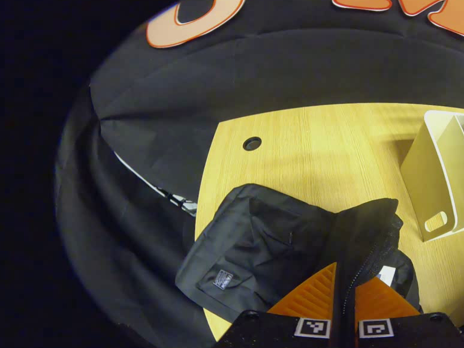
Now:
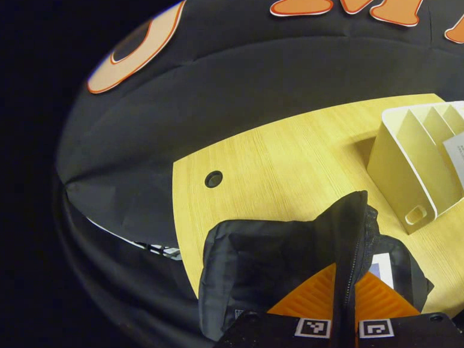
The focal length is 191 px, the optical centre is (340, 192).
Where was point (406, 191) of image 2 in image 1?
[431, 193]
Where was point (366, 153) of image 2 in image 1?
[403, 152]
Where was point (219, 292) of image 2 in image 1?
[215, 248]
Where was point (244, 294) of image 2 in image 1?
[238, 258]
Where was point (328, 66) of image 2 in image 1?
[384, 61]
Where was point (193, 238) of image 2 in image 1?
[215, 192]
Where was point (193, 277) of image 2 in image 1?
[198, 228]
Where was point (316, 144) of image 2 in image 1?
[358, 133]
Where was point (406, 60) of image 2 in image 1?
[461, 71]
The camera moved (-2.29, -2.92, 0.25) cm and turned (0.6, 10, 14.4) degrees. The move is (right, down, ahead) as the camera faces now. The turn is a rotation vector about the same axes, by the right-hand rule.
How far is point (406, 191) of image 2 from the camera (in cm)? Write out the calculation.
Match in image 1: (431, 193)
Lens distortion: too large to triangulate
Estimated depth ≈ 38.5 cm
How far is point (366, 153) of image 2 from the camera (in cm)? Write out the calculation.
Match in image 1: (403, 152)
Lens distortion: too large to triangulate
Estimated depth ≈ 55.8 cm
